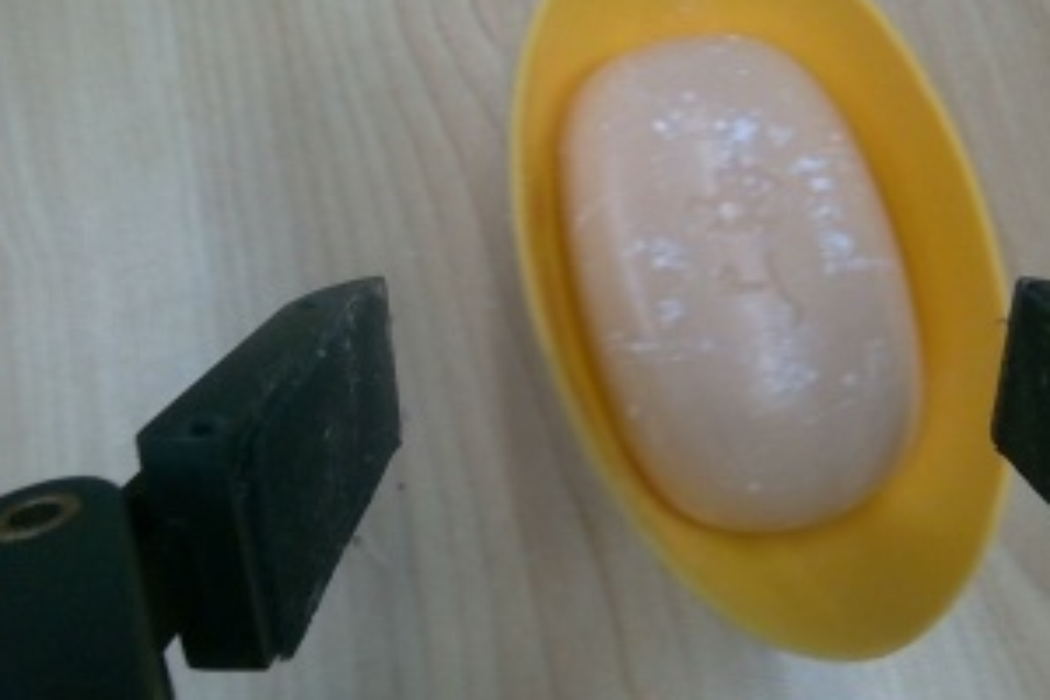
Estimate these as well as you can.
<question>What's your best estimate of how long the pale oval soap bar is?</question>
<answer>0.091 meters.</answer>
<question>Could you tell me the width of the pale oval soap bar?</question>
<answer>0.058 meters.</answer>
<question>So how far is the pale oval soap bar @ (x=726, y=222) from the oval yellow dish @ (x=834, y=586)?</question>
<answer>0.062 meters.</answer>
